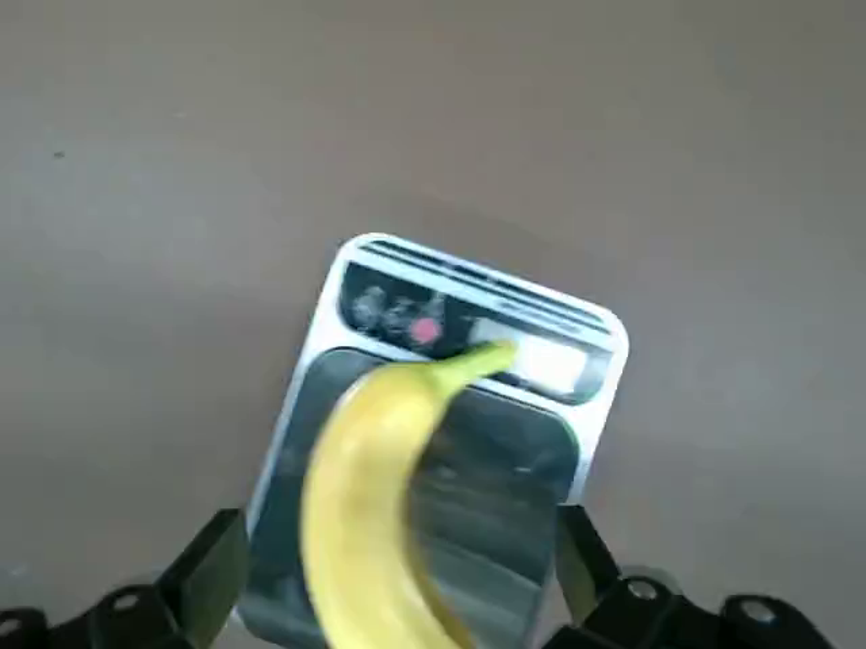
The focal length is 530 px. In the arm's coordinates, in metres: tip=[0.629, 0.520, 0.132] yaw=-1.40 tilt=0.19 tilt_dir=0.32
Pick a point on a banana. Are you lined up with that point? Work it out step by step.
Banana: at (374, 598)
Going straight down, the gripper lands at: (424, 454)
Offset right in the image ≈ -0.017 m
Offset up in the image ≈ -0.048 m
Image right, in the arm's axes = (cos(yaw), sin(yaw)) = (cos(-1.40), sin(-1.40)) = (0.170, -0.985)
Image up, in the arm's axes = (-sin(yaw), cos(yaw)) = (0.985, 0.170)
Move = offset right * image right + offset up * image up = -0.017 * (0.170, -0.985) + (-0.048) * (0.985, 0.170) = (-0.050, 0.009) m
New position = tip + move = (0.629, 0.520) + (-0.050, 0.009) = (0.579, 0.529) m
Distance to move = sqrt((-0.050)^2 + 0.009^2) = 0.051 m
Lined up (within 0.02 m)? 0.051 >= 0.02, so no
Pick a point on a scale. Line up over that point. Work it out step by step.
Scale: at (509, 453)
Going straight down, the gripper lands at: (424, 454)
Offset right in the image ≈ 0.041 m
Offset up in the image ≈ -0.001 m
Image right, in the arm's axes = (cos(yaw), sin(yaw)) = (cos(-1.40), sin(-1.40)) = (0.170, -0.985)
Image up, in the arm's axes = (-sin(yaw), cos(yaw)) = (0.985, 0.170)
Move = offset right * image right + offset up * image up = 0.041 * (0.170, -0.985) + (-0.001) * (0.985, 0.170) = (0.006, -0.041) m
New position = tip + move = (0.629, 0.520) + (0.006, -0.041) = (0.635, 0.479) m
Distance to move = sqrt(0.006^2 + (-0.041)^2) = 0.041 m
Lined up before the move (within 0.02 m)? 0.041 >= 0.02, so no
